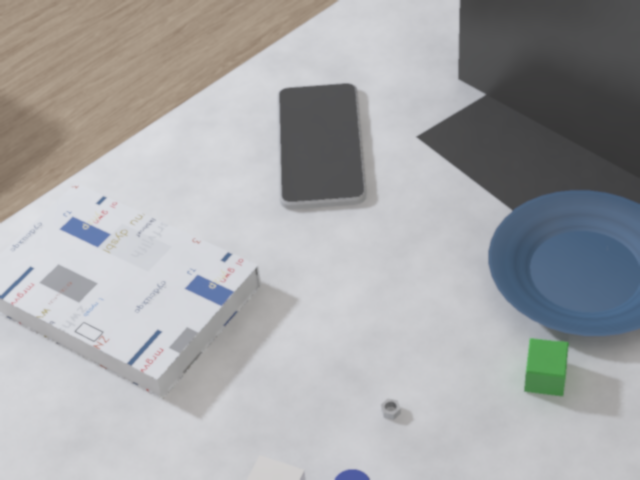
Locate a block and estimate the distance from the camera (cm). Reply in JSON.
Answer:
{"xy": [546, 367], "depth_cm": 88.5}

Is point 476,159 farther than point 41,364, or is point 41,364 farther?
point 476,159

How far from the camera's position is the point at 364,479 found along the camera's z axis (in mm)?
823

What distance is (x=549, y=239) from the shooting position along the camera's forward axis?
996mm

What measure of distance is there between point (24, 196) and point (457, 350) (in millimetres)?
1580

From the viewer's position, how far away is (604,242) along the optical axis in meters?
0.99

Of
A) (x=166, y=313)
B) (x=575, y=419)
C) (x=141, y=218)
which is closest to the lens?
(x=575, y=419)

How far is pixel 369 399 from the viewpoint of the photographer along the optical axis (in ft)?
2.98

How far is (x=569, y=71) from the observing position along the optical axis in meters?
1.03

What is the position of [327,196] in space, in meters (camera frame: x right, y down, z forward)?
(0.006, -0.036, 1.040)

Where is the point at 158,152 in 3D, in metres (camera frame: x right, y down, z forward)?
(-0.142, -0.077, 1.103)

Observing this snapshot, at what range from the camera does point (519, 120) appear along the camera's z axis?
1.10 metres

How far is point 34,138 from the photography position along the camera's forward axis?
247.0 cm

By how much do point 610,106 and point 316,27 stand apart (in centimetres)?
32.3

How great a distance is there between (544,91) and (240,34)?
1.66 metres

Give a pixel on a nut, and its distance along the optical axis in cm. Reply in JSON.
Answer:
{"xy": [390, 404], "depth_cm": 89.9}

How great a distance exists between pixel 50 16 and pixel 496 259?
6.506ft

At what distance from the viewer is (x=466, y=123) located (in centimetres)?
110.2
